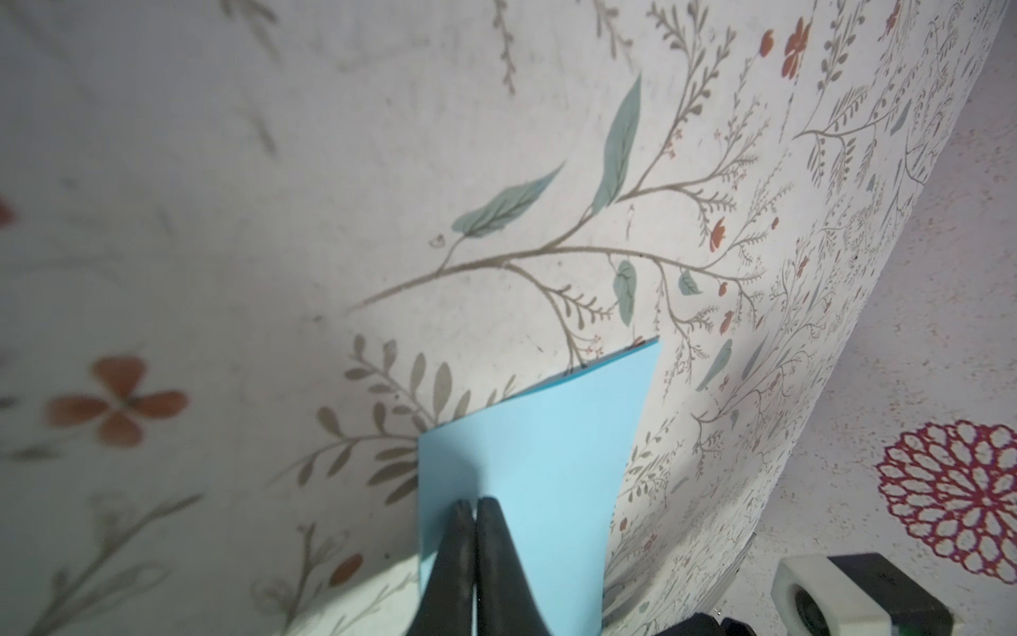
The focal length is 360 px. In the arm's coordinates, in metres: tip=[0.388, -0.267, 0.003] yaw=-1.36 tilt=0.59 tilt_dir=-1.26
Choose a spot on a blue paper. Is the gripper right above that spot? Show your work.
Blue paper: at (538, 451)
Spot straight below the gripper: (466, 508)
Offset right in the picture ≈ 0.026 m
Offset up in the picture ≈ 0.006 m
Picture right, in the arm's axes = (cos(yaw), sin(yaw)) = (cos(-1.36), sin(-1.36)) = (0.209, -0.978)
Picture up, in the arm's axes = (-sin(yaw), cos(yaw)) = (0.978, 0.209)
Move = offset right * picture right + offset up * picture up = 0.026 * (0.209, -0.978) + 0.006 * (0.978, 0.209) = (0.011, -0.024) m
Target = tip + move = (0.388, -0.267) + (0.011, -0.024) = (0.399, -0.291) m
Length of the move = sqrt(0.011^2 + (-0.024)^2) = 0.026 m
Lined up (within 0.02 m)? 0.026 >= 0.02, so no
